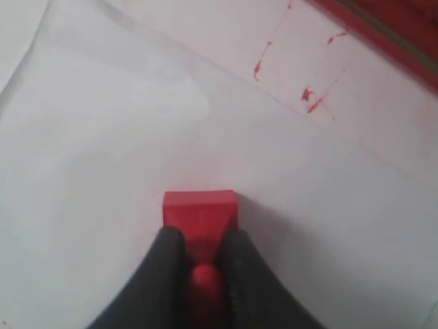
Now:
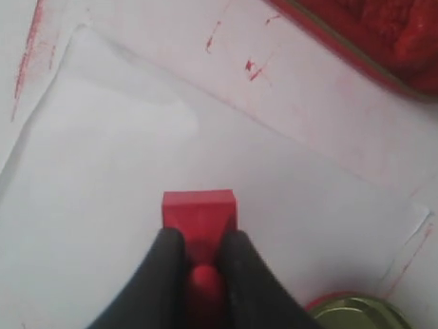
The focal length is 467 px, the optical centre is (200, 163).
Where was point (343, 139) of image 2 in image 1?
[421, 182]
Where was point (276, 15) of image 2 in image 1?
[341, 33]
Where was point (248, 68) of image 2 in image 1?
[305, 98]
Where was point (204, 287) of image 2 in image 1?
moved
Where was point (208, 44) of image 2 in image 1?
[256, 69]
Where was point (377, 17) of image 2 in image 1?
out of view
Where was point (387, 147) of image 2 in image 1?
out of view
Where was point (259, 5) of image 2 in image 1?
[320, 20]
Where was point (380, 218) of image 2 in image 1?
out of view
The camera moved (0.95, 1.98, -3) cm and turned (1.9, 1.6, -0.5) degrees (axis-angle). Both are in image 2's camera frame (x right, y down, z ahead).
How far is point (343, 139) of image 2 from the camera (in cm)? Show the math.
In image 1: (421, 182)
Lens distortion: small
Without the rotation = (421, 182) rotated by (-1.9, -1.6, 0.5) degrees = (405, 199)
Shift in x = 405 - 343 = 62 px
Pixels from centre = 405 - 200 = 205 px
Depth = (focal length * move right - pixels from centre * move ahead) / shift = (467 * 0.95 - 205 * (-3)) / 62 = (443.65 - (-615)) / 62 = 1058.65 / 62 = 17.1 cm
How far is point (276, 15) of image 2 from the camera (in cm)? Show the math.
In image 1: (341, 33)
Lens distortion: small
Without the rotation = (341, 33) rotated by (-1.9, -1.6, 0.5) degrees = (327, 52)
Shift in x = 327 - 276 = 51 px
Pixels from centre = 327 - 200 = 127 px
Depth = (focal length * move right - pixels from centre * move ahead) / shift = (467 * 0.95 - 127 * (-3)) / 51 = (443.65 - (-381)) / 51 = 824.65 / 51 = 16.2 cm
